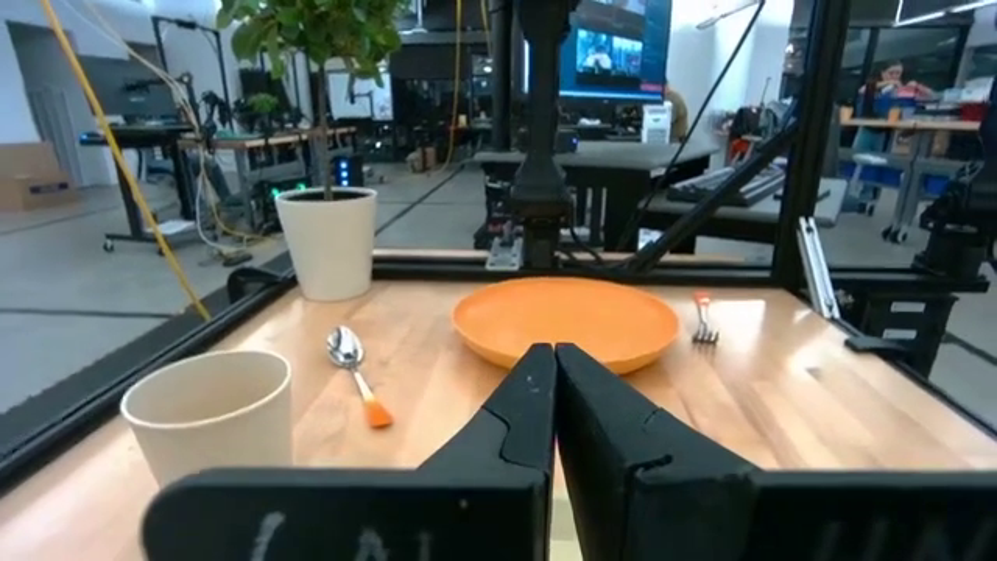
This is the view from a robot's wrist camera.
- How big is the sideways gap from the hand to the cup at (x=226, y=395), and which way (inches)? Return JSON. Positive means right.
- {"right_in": -7.2}
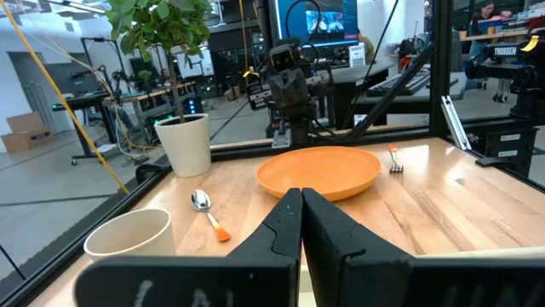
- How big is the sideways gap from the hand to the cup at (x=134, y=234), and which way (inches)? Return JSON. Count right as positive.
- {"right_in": -6.8}
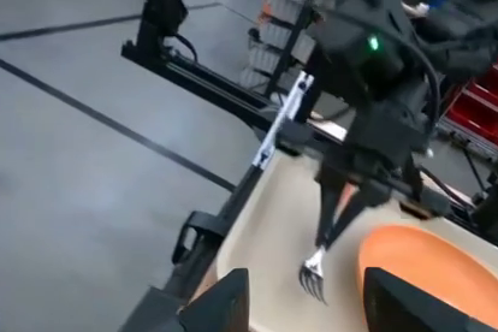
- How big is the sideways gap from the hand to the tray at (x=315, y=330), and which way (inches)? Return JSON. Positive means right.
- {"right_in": 1.1}
